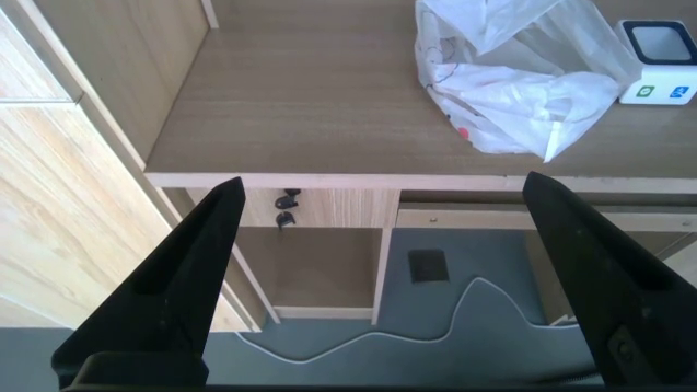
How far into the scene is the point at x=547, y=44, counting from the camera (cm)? about 52.9 cm
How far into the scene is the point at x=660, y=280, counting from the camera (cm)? about 7.9 cm
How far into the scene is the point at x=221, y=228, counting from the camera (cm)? about 10.9 cm
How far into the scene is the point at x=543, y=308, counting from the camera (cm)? about 103.1 cm
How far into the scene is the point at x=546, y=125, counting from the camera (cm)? about 38.6 cm
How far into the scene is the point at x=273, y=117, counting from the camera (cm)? about 48.4 cm
